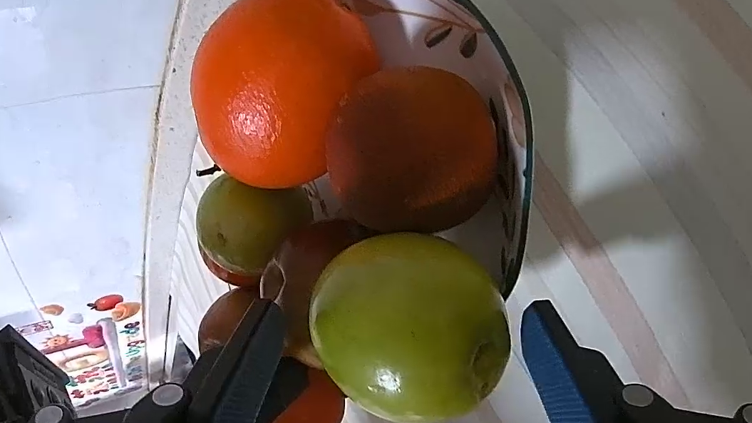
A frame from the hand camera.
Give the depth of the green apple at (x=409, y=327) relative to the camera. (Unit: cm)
Depth: 10 centimeters.

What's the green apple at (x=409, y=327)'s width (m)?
Just about 0.05 meters.

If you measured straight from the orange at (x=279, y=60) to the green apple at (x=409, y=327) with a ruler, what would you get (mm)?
Somewhere around 93 millimeters.

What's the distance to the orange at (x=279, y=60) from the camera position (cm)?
Roughly 14 centimeters.

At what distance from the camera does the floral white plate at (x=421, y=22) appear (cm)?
It's about 16 centimeters away.

